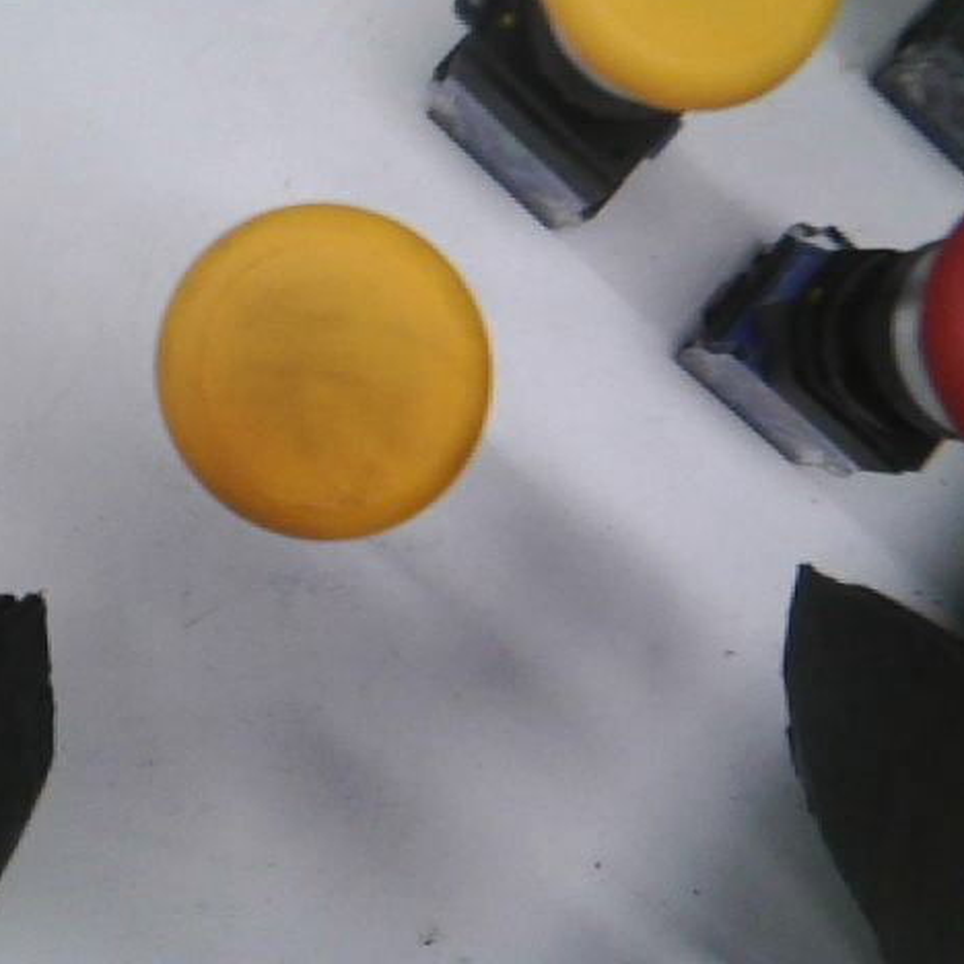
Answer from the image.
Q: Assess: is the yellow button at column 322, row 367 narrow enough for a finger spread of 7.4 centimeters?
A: Yes.
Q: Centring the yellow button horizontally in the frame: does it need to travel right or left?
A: Right.
